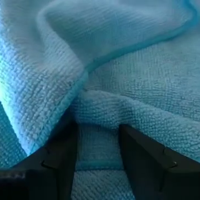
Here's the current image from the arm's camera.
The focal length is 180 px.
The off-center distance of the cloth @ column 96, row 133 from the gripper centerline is 0.3 cm left.
